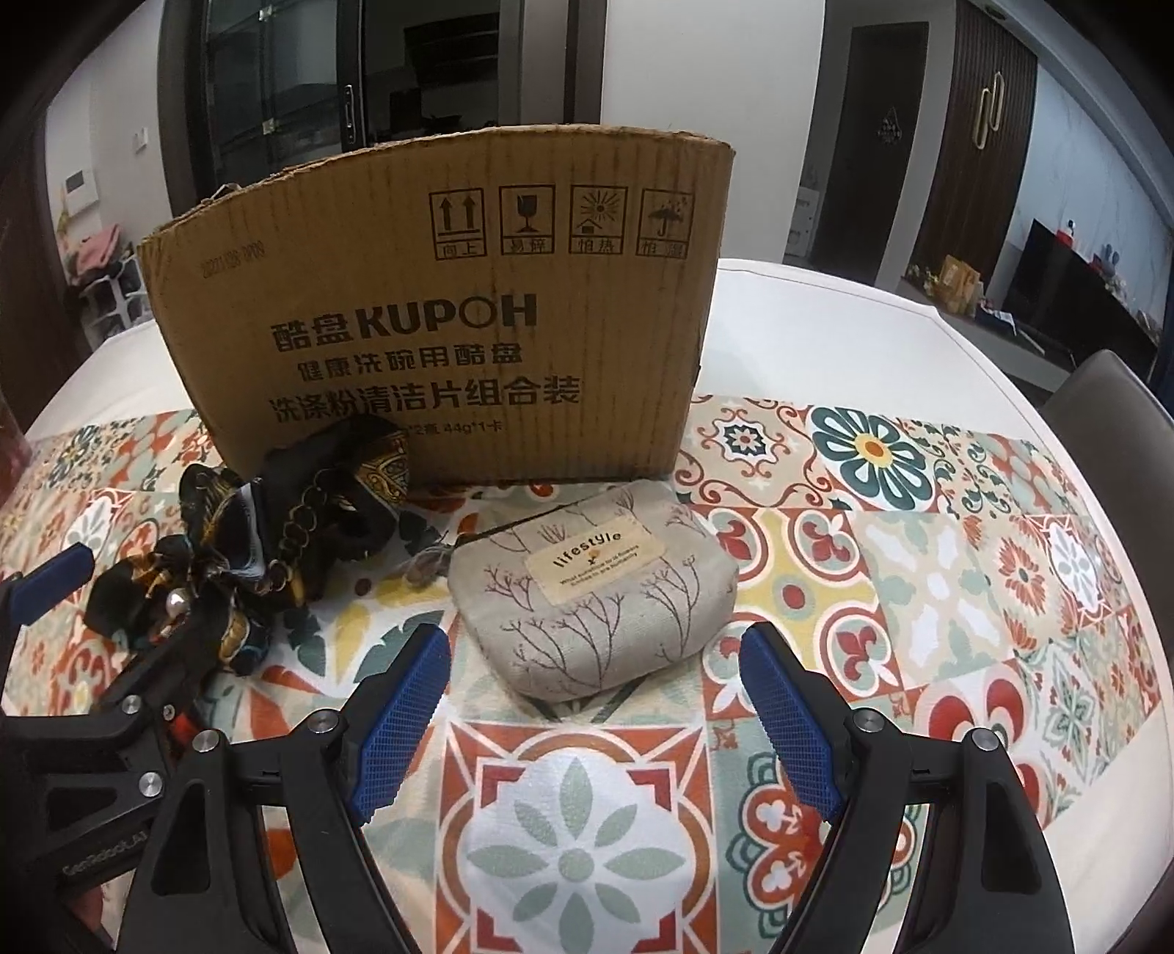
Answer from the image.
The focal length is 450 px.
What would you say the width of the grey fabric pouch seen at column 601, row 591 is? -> Looks like 9.2cm.
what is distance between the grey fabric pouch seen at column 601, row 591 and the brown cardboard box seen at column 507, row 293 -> approx 10.5cm
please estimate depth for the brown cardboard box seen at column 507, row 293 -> 13.5cm or so.
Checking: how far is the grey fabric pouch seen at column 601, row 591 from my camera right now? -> The depth is 15.3cm.
